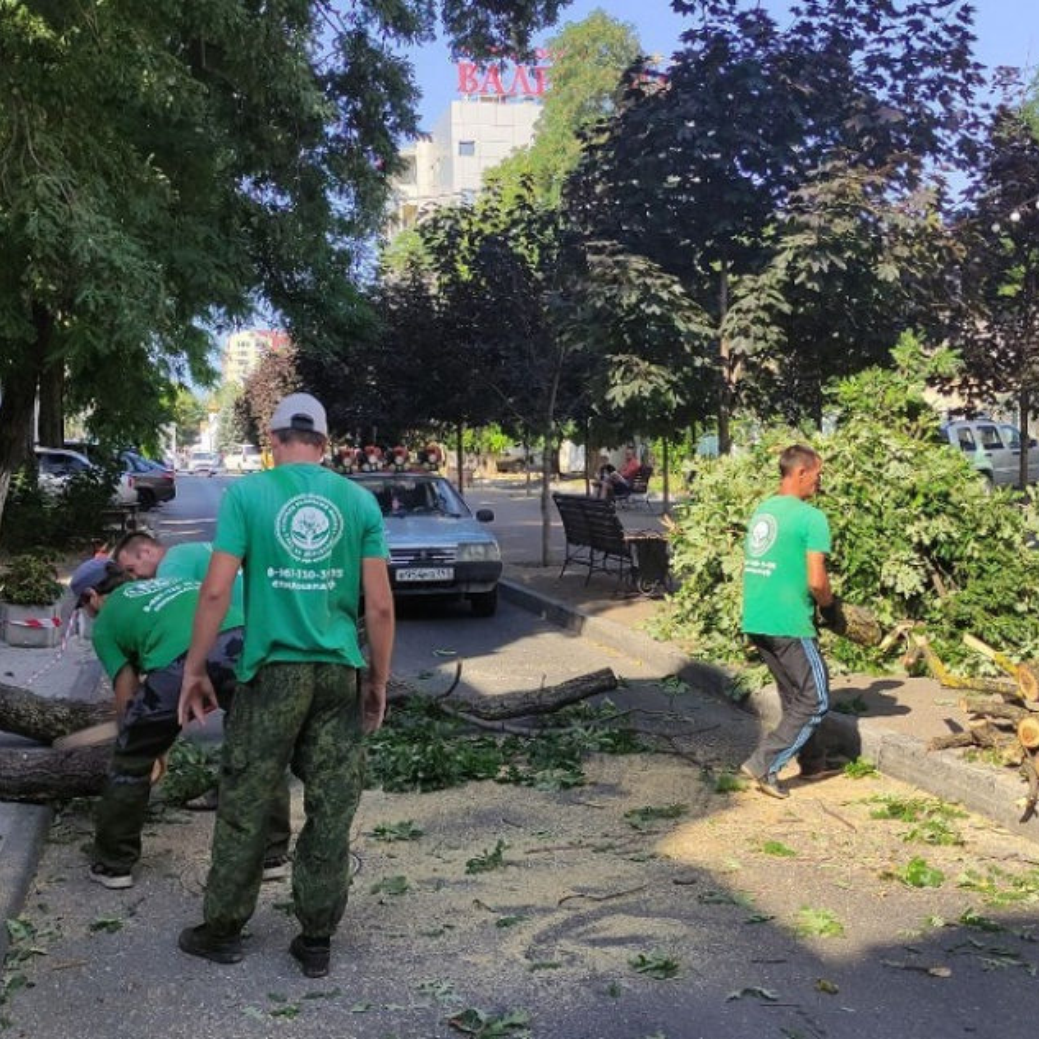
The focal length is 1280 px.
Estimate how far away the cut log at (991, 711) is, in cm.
600.8
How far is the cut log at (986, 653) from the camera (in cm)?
634.4
